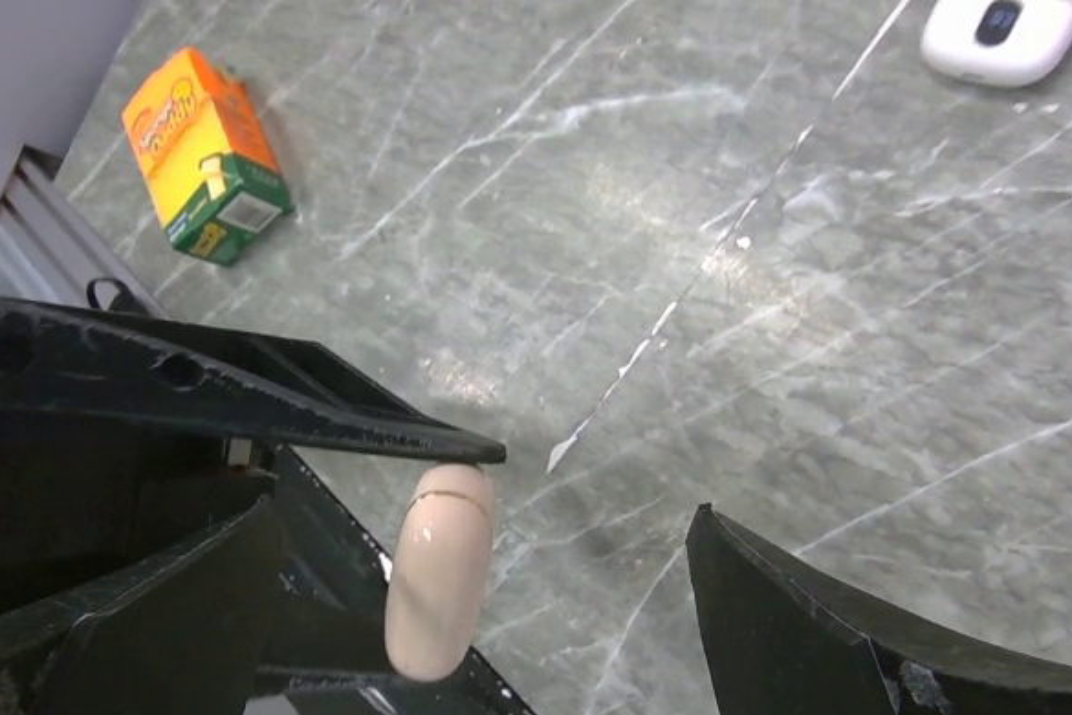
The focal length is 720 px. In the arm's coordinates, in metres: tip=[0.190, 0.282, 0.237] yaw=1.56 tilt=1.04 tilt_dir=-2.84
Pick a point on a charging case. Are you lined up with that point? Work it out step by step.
Charging case: pixel (1005, 44)
Going straight down, the gripper lands at: (718, 511)
Error right in the image ≈ 0.123 m
Error up in the image ≈ 0.188 m
Image right, in the arm's axes = (cos(yaw), sin(yaw)) = (cos(1.56), sin(1.56)) = (0.011, 1.000)
Image up, in the arm's axes = (-sin(yaw), cos(yaw)) = (-1.000, 0.011)
Move = error right × image right + error up × image up = 0.123 × (0.011, 1.000) + 0.188 × (-1.000, 0.011) = (-0.187, 0.125) m
New position = tip + move = (0.190, 0.282) + (-0.187, 0.125) = (0.003, 0.407) m
Distance to move = √((-0.187)² + 0.125²) = 0.225 m
Lined up (within 0.02 m)? 0.225 ≥ 0.02, so no
